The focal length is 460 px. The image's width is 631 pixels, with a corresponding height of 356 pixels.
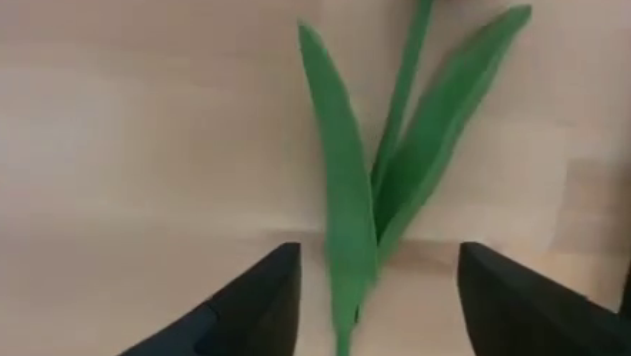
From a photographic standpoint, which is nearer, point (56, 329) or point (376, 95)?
point (376, 95)

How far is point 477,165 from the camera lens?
0.153 meters

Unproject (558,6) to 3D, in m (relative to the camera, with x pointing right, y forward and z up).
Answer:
(0.076, 0.140, 0.054)

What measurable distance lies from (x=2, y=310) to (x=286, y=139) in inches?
4.64

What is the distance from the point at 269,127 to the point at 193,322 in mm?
91

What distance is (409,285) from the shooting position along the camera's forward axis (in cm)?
16.4

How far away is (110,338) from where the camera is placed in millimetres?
171

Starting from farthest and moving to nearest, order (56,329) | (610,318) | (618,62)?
(56,329)
(618,62)
(610,318)

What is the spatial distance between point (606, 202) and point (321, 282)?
0.104 metres

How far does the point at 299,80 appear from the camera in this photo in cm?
14.7

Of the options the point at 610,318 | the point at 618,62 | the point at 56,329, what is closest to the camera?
the point at 610,318

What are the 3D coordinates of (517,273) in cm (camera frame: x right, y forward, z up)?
(3.9, 8.5, -1.8)

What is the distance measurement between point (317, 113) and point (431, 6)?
0.158 feet

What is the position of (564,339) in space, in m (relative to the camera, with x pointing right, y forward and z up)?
(0.036, 0.064, -0.023)

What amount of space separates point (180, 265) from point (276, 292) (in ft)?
0.311

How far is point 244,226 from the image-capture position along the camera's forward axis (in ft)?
0.523

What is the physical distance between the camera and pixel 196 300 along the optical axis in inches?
6.57

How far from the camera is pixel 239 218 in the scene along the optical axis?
15.9cm

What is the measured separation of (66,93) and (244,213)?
6.7 cm

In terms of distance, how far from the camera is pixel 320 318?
16.8 centimetres

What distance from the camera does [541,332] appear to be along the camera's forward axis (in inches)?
2.74

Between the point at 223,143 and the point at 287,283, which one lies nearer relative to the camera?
the point at 287,283

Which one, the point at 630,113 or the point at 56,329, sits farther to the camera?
the point at 56,329
